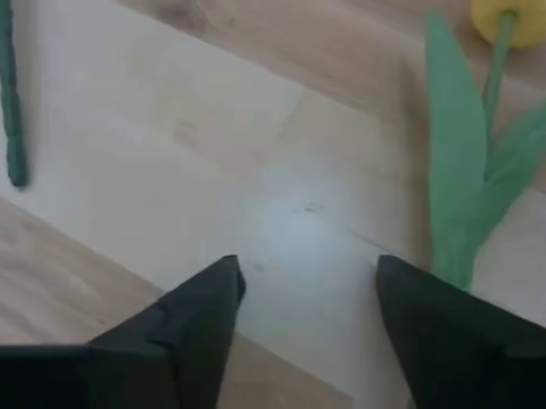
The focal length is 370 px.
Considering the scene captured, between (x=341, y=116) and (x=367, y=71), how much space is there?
0.022 metres

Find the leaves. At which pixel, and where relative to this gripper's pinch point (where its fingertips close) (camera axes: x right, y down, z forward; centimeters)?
[458,194], offset (3.9, -2.2, -1.1)

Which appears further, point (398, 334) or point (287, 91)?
point (287, 91)

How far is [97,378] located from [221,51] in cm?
12.0

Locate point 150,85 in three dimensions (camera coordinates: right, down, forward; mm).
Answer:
(-42, -41, 126)

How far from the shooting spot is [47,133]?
0.388 feet

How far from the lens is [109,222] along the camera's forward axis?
109mm

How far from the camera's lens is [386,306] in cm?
9.8

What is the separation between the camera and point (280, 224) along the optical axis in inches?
4.37

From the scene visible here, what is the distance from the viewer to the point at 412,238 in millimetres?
111

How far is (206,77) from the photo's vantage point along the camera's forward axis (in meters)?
0.128

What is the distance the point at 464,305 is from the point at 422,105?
0.079 meters

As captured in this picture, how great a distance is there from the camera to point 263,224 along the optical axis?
11.1 centimetres

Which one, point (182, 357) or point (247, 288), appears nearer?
point (182, 357)

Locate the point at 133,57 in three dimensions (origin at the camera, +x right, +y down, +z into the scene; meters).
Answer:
(-0.049, -0.052, 0.130)

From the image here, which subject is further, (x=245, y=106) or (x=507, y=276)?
(x=245, y=106)

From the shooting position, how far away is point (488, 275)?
103 mm

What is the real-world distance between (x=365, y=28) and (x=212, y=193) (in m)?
0.087
